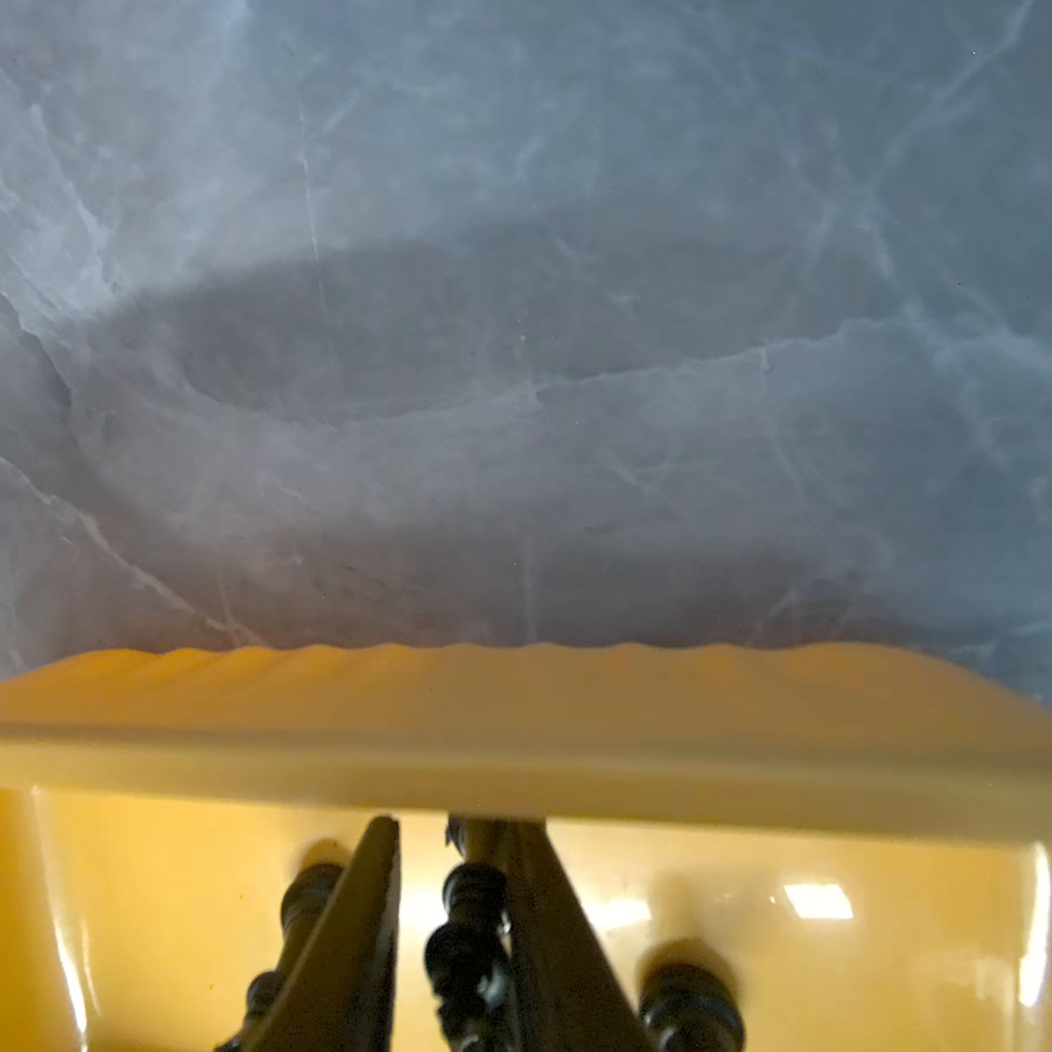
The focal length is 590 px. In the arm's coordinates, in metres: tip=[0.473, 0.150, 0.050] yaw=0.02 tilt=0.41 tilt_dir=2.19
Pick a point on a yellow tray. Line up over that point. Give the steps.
Yellow tray: pixel (7, 870)
Spot straight below the gripper: (446, 847)
Offset right in the image ~ -0.116 m
Offset up in the image ~ -0.038 m
Image right, in the arm's axes = (cos(yaw), sin(yaw)) = (cos(0.02), sin(0.02)) = (1.000, 0.020)
Image up, in the arm's axes = (-sin(yaw), cos(yaw)) = (-0.020, 1.000)
Move = offset right * image right + offset up * image up = -0.116 * (1.000, 0.020) + (-0.038) * (-0.020, 1.000) = (-0.115, -0.040) m
Target = tip + move = (0.473, 0.150) + (-0.115, -0.040) = (0.358, 0.110) m
Length of the move = sqrt((-0.115)**2 + (-0.040)**2) = 0.122 m
Lined up already (within 0.02 m)? 0.122 >= 0.02, so no
